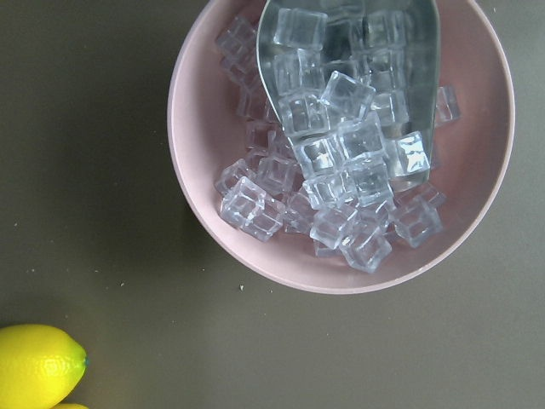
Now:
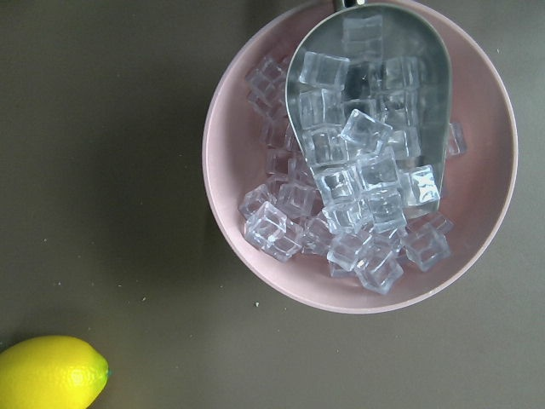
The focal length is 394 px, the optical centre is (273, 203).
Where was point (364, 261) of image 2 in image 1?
[349, 238]
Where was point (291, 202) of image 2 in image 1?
[270, 176]
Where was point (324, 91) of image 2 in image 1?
[300, 51]
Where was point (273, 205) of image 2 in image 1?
[252, 181]
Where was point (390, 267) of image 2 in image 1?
[377, 244]
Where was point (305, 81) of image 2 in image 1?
[279, 42]
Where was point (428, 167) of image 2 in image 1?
[417, 134]
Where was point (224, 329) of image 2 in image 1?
[207, 314]
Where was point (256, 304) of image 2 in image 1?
[241, 288]
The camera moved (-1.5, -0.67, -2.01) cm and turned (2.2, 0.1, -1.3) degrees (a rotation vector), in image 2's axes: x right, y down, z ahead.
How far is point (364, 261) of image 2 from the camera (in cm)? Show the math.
In image 1: (349, 238)
Lens distortion: small
Corrected for the turn = (349, 238) rotated by (-2.2, -0.1, 1.3) degrees = (348, 255)
Disparity in x = 348 - 364 = -16 px
Pixels from centre = 348 - 273 = 75 px
Depth = (focal length * move right - pixels from centre * move ahead) / disparity = (394 * (-1.5) - 75 * (-2.01)) / (-16) = (-591 - (-150.75)) / (-16) = -440.25 / (-16) = 27.5 cm
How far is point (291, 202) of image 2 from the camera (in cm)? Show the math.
In image 1: (270, 176)
Lens distortion: small
Corrected for the turn = (270, 176) rotated by (-2.2, -0.1, 1.3) degrees = (270, 191)
Disparity in x = 270 - 291 = -21 px
Pixels from centre = 270 - 273 = -3 px
Depth = (focal length * move right - pixels from centre * move ahead) / disparity = (394 * (-1.5) - (-3) * (-2.01)) / (-21) = (-591 - 6.03) / (-21) = -597.03 / (-21) = 28.4 cm
